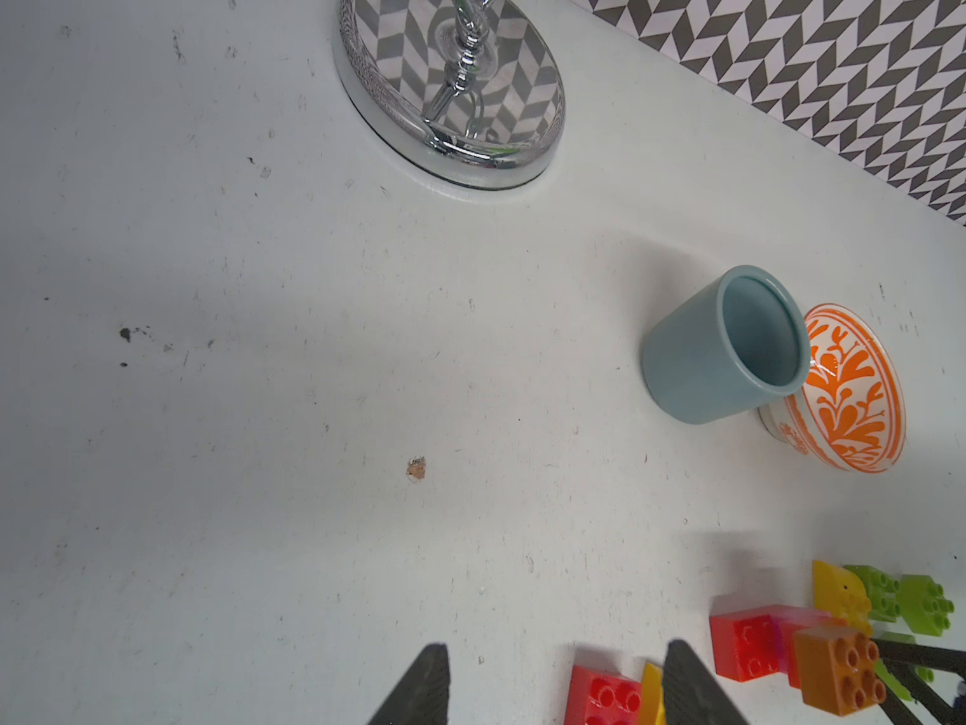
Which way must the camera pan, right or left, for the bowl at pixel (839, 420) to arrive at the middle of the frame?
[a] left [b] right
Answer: b
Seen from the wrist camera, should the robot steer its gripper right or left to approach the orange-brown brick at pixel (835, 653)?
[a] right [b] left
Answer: a
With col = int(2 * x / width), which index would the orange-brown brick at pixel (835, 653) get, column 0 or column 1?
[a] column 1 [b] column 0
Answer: a
